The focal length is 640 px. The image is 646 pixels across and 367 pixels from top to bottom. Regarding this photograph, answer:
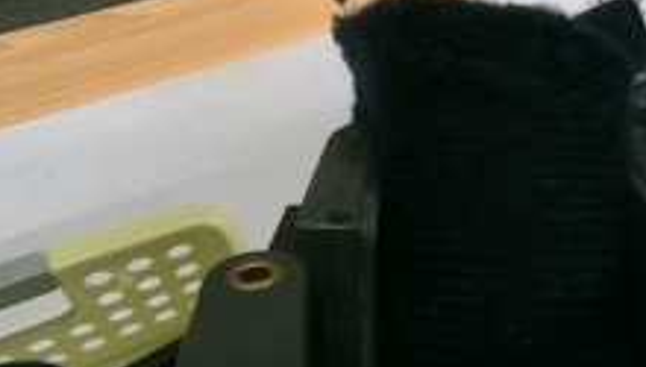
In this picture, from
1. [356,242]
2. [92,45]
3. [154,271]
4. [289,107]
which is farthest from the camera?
[92,45]

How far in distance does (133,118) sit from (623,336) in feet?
1.129

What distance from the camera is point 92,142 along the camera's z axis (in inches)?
14.84

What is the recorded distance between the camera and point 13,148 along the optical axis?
374mm

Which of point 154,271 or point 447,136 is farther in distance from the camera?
point 154,271

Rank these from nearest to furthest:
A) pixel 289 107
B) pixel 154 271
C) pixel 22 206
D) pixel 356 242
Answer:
pixel 356 242, pixel 154 271, pixel 22 206, pixel 289 107

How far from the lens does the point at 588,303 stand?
0.078 meters

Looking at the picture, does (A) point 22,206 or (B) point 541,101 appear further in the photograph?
(A) point 22,206

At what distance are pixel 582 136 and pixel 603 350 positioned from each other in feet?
0.091

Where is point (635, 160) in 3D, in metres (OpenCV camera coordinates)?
(0.044, -0.003, 0.085)

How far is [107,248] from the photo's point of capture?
0.251 metres

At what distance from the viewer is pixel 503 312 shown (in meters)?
0.079

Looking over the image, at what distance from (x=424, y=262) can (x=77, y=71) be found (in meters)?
0.393

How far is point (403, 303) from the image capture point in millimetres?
83

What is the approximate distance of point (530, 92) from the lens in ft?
0.262

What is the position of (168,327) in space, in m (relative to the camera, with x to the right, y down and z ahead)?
(-0.067, 0.063, 0.305)

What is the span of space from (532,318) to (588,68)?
0.110 ft

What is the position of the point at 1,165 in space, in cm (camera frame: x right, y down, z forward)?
(-16.7, -1.1, 36.8)

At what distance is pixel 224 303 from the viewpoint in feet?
0.229

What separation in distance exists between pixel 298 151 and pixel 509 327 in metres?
0.299

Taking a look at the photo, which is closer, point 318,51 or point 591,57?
point 591,57

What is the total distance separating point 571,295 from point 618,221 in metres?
0.012

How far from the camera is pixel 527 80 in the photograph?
0.263 ft
